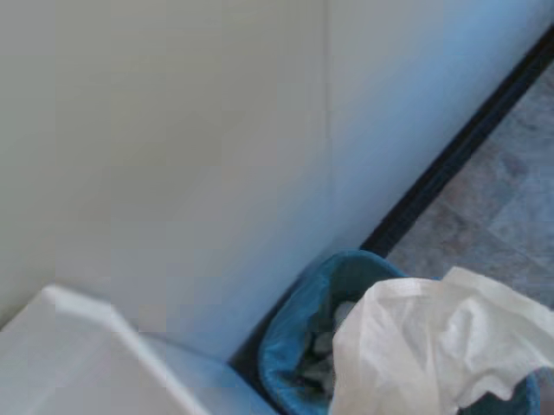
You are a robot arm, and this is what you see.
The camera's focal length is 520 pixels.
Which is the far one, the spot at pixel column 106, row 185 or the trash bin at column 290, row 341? The trash bin at column 290, row 341, it's more distant.
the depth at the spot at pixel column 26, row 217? Roughly 0.295 metres.
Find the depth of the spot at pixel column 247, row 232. Looks like 0.552 metres.
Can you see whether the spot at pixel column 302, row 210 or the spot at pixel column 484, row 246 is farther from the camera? The farther one is the spot at pixel column 484, row 246.
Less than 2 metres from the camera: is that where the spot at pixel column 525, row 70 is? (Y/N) Y
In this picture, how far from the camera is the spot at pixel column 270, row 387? Somewhere near 0.747 metres.
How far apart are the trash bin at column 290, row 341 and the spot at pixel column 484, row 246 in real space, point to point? It's about 0.557 metres.
